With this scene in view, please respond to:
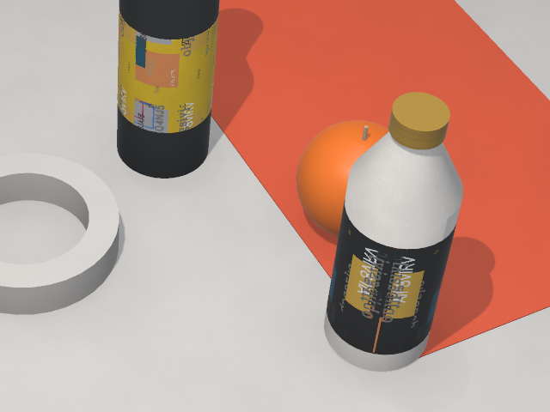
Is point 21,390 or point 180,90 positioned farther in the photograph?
point 180,90

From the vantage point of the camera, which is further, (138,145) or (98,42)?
(98,42)

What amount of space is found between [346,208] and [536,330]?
168mm

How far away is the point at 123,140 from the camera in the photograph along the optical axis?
0.977 metres

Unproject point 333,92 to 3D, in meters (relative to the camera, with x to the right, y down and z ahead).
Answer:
(0.040, -0.078, 1.055)

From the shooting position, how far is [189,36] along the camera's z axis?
35.57 inches

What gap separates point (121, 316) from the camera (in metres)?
0.900

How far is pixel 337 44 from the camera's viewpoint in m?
1.092

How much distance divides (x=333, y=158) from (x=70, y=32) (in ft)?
0.848

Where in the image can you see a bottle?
[394,239]

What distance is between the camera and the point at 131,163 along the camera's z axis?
98.3 centimetres

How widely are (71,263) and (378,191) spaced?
20.0 cm

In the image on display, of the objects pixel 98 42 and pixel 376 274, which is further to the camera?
pixel 98 42

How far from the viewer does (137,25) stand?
35.46 inches

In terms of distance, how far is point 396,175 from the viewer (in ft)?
2.602

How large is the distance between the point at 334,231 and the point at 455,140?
14.4 cm

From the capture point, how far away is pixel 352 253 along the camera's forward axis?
0.833 meters

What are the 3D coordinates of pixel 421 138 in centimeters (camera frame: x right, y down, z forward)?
(7.4, -3.4, 77.7)
